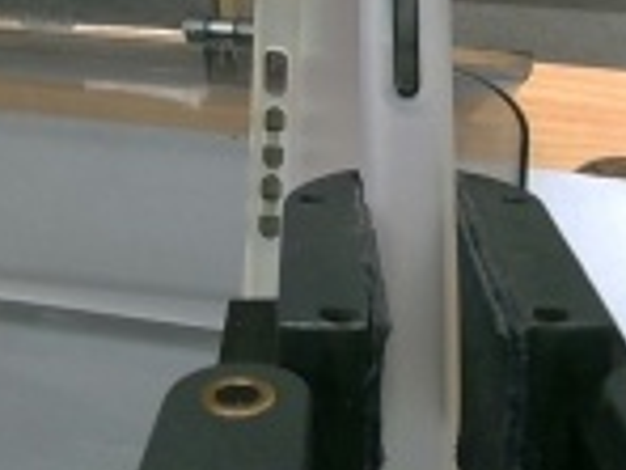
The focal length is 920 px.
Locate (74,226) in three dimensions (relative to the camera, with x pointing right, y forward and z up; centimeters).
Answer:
(-7.2, 27.8, 0.3)

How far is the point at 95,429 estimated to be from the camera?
0.826 feet

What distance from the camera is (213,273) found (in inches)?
11.19

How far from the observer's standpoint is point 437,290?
0.09 metres

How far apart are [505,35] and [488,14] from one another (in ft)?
0.23

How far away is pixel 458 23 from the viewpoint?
59.18 inches

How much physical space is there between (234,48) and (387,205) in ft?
0.44

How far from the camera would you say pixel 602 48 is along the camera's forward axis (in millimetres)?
1443

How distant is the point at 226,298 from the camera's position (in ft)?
0.93

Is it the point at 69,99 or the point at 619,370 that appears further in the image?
the point at 69,99

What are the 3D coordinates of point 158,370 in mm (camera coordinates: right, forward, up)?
(-44, 265, -38)

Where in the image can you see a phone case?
(353, 6)

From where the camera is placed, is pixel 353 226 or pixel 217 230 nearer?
pixel 353 226

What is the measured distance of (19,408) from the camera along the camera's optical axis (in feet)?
0.85

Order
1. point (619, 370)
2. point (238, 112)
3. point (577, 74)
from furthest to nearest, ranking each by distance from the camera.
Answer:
1. point (577, 74)
2. point (238, 112)
3. point (619, 370)

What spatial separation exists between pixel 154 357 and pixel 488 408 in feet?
0.65

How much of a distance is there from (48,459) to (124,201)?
0.07 meters

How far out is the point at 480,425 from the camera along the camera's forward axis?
0.271 feet
